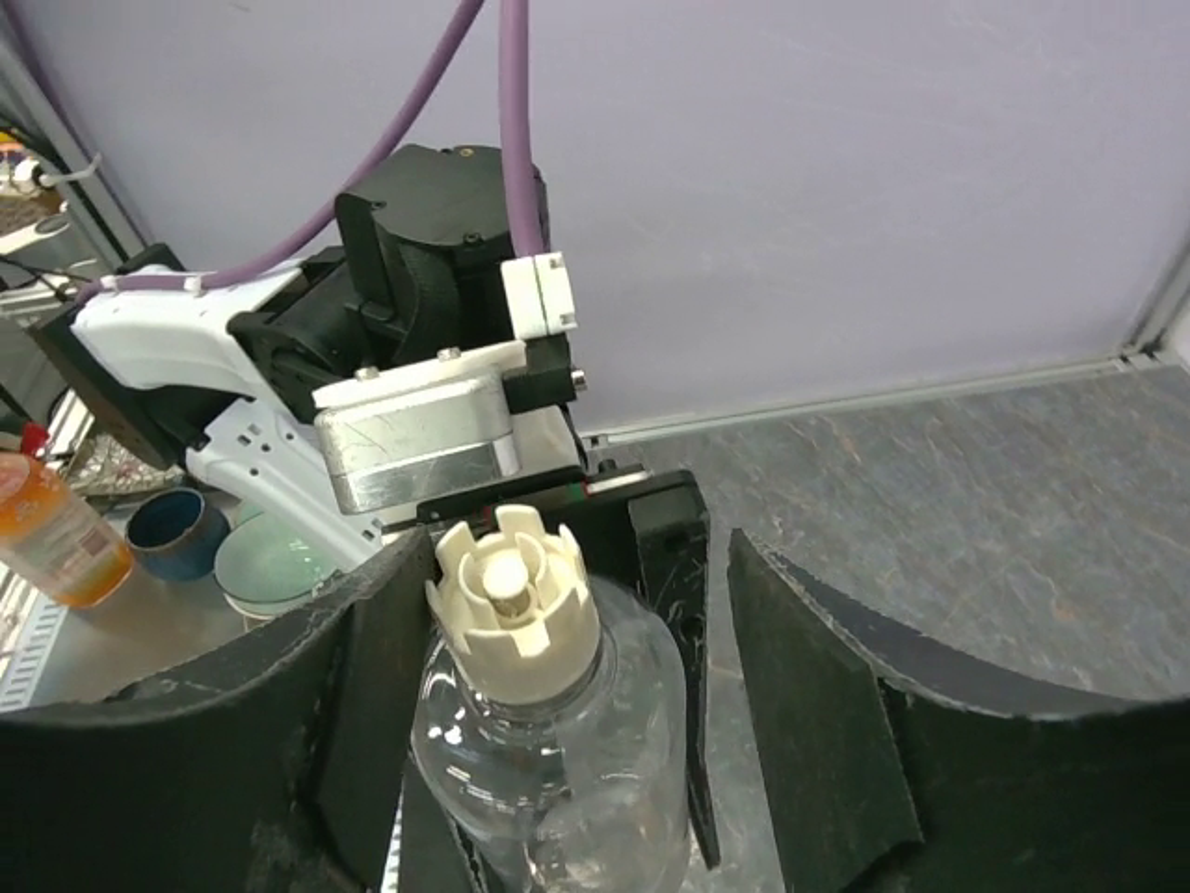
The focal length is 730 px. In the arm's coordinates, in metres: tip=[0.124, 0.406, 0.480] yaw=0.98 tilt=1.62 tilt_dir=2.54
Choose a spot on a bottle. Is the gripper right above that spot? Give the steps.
Bottle: at (551, 706)
Where the gripper would land: (582, 549)
Error right in the image ≈ -0.009 m
Error up in the image ≈ -0.024 m
Image right, in the arm's axes = (cos(yaw), sin(yaw)) = (cos(0.98), sin(0.98)) = (0.557, 0.830)
Image up, in the arm's axes = (-sin(yaw), cos(yaw)) = (-0.830, 0.557)
Move = error right × image right + error up × image up = -0.009 × (0.557, 0.830) + (-0.024) × (-0.830, 0.557) = (0.015, -0.021) m
New position = tip + move = (0.124, 0.406) + (0.015, -0.021) = (0.139, 0.385) m
Distance to move = √(0.015² + (-0.021)²) = 0.026 m
Lined up (within 0.02 m)? 0.026 ≥ 0.02, so no
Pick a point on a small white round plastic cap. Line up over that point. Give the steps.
Small white round plastic cap: at (510, 603)
Where the gripper would land: (582, 549)
Error right in the image ≈ -0.014 m
Error up in the image ≈ -0.013 m
Image right, in the arm's axes = (cos(yaw), sin(yaw)) = (cos(0.98), sin(0.98)) = (0.557, 0.830)
Image up, in the arm's axes = (-sin(yaw), cos(yaw)) = (-0.830, 0.557)
Move = error right × image right + error up × image up = -0.014 × (0.557, 0.830) + (-0.013) × (-0.830, 0.557) = (0.003, -0.019) m
New position = tip + move = (0.124, 0.406) + (0.003, -0.019) = (0.127, 0.387) m
Distance to move = √(0.003² + (-0.019)²) = 0.019 m
Lined up to begin with (within 0.02 m)? 0.019 < 0.02, so yes
